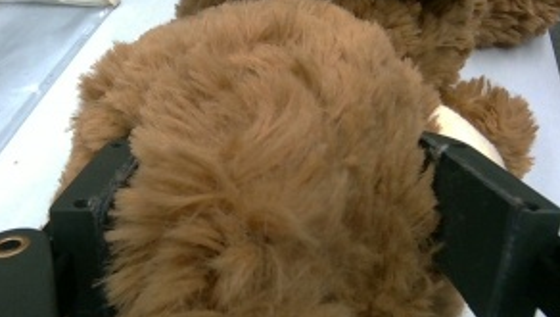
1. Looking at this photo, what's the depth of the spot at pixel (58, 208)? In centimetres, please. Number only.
6.7
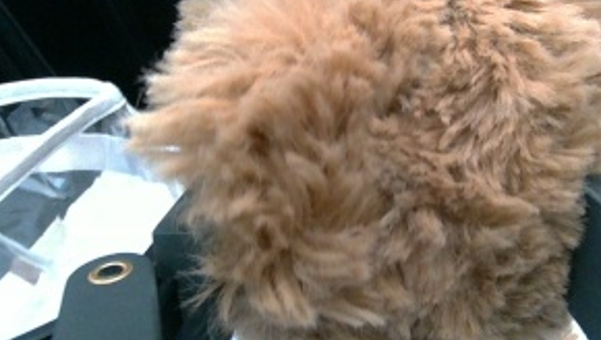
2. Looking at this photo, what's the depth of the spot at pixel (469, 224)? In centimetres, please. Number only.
7.2
